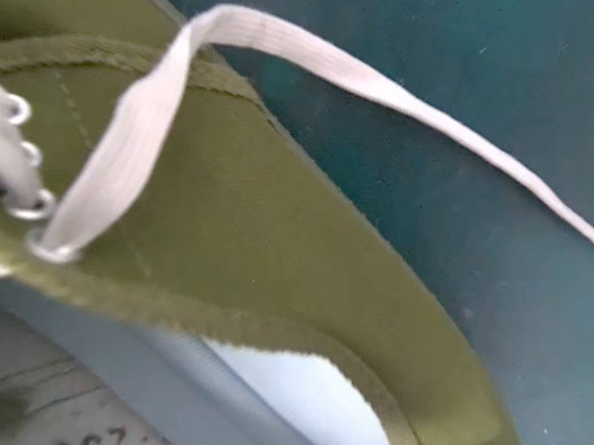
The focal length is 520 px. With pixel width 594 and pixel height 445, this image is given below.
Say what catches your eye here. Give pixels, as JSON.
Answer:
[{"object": "pale insole", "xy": [299, 404]}]

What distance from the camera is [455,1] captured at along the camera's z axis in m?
0.169

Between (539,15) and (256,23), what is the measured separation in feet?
0.317

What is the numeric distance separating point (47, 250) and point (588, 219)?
169 mm

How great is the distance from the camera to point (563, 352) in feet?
0.595

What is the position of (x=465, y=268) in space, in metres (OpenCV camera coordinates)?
(0.060, 0.015, 0.178)

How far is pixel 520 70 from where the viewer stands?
0.171m

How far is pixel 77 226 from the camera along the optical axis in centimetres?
9.1

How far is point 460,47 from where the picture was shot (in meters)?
0.171

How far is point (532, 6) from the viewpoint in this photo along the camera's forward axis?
0.169 meters

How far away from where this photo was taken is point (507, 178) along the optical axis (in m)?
0.175

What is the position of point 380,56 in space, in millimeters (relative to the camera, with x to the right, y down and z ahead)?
(29, -52, 171)

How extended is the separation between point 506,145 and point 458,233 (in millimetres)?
33

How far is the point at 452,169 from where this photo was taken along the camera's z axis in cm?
17.5
